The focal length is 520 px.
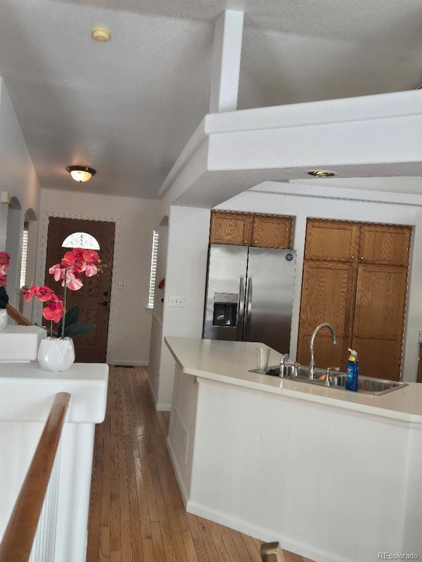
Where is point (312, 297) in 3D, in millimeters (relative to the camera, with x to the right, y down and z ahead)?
(1085, 176, 5570)

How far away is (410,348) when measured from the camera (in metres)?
5.64

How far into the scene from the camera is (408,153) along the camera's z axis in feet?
8.37

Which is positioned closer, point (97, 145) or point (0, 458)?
point (0, 458)

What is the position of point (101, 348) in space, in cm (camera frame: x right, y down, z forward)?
(-164, 102, 787)

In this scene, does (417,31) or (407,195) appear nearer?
(417,31)

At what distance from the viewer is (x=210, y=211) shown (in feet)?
17.5

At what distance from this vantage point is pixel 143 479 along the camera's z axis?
11.7 feet

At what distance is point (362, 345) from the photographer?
18.5 feet

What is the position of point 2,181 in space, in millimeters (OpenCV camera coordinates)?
(-1648, -786, 4133)

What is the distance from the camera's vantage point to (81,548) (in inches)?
77.2

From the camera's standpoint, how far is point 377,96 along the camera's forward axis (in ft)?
8.52

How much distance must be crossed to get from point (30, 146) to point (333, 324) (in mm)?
3675

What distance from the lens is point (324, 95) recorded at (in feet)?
12.4

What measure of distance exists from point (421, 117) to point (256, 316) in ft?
9.67

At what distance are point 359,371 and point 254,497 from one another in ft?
10.2

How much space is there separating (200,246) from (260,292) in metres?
0.78

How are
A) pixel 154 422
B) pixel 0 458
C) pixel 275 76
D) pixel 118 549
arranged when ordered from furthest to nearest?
1. pixel 154 422
2. pixel 275 76
3. pixel 118 549
4. pixel 0 458

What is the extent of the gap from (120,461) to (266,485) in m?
1.41

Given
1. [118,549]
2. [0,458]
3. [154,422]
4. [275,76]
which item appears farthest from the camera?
[154,422]

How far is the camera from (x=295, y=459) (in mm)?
2787

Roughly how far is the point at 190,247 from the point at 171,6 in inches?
113

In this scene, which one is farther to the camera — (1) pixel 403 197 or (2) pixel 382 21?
(1) pixel 403 197
